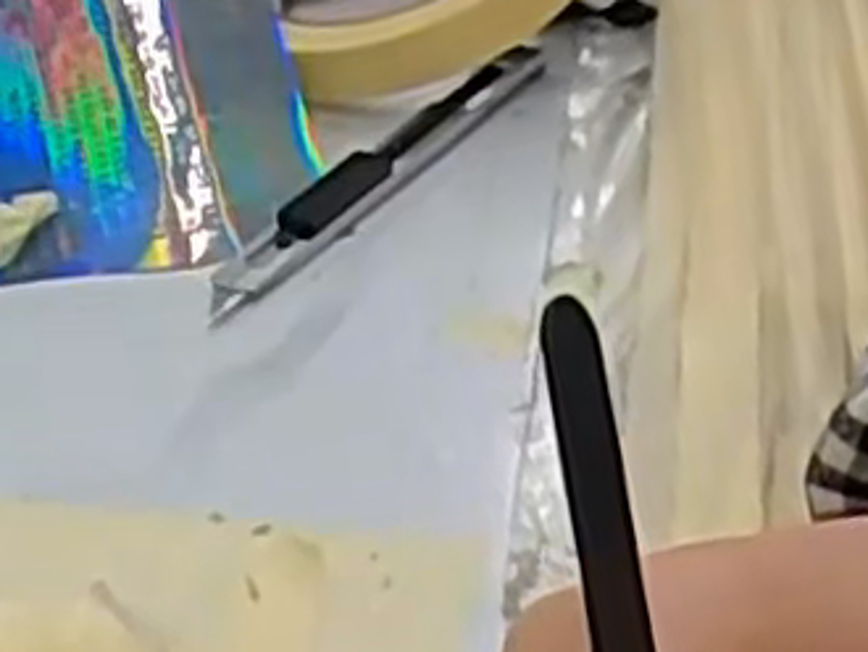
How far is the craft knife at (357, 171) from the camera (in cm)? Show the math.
Edge pixels: (209, 309), (537, 47)
True size across the line of sight: about 9.4 cm
Size in the image = sqrt((537 - 209)^2 + (309 - 47)^2) = 420 px
Focal length: about 1760 px
Distance = focal length * true size / size in the image = 1760 * 9.4 / 420 = 39.4 cm
